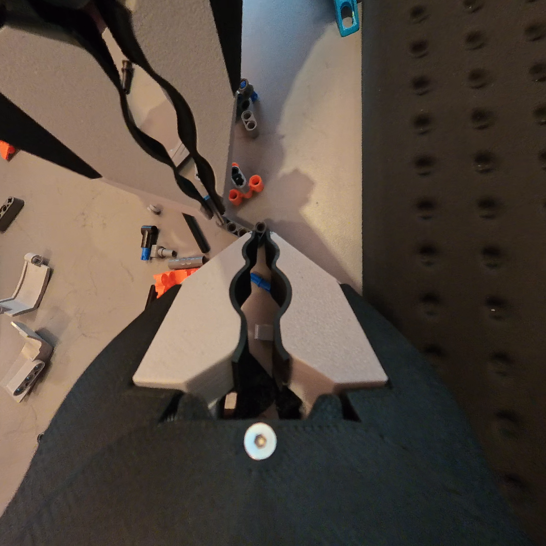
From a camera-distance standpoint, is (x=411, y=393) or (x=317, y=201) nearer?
(x=411, y=393)

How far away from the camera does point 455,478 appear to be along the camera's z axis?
2.00 inches

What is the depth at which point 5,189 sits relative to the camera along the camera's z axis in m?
0.209

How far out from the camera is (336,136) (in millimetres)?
156

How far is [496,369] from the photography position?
109mm

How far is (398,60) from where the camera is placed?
0.134m

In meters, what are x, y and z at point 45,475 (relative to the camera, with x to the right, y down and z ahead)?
(-0.042, 0.038, 0.048)

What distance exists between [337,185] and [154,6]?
0.372 ft

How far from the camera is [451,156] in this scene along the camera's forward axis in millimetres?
122

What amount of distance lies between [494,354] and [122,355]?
0.136 metres

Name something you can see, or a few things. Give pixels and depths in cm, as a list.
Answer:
- dark dimpled foam wall [471,221]: 11.7 cm

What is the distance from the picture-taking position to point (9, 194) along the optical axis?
0.207 metres

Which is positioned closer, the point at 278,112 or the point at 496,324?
the point at 496,324

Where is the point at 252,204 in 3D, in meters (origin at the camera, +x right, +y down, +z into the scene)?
(-0.014, -0.044, 0.162)

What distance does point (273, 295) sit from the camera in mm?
112

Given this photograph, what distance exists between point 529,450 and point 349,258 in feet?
0.330

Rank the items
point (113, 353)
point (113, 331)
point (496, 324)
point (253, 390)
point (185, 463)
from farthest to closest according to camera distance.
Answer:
point (113, 331)
point (253, 390)
point (496, 324)
point (113, 353)
point (185, 463)

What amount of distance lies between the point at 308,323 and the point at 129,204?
0.166 metres
